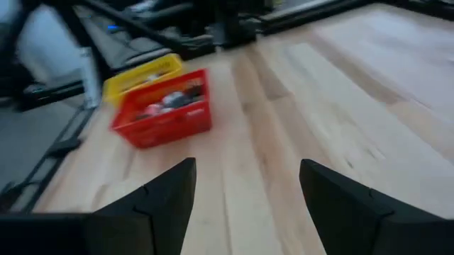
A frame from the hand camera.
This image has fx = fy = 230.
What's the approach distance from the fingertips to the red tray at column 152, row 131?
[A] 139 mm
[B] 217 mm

B

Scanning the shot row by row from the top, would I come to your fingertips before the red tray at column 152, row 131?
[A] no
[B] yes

A

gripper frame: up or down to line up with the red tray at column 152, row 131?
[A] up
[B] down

B

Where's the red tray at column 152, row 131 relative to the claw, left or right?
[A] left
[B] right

A

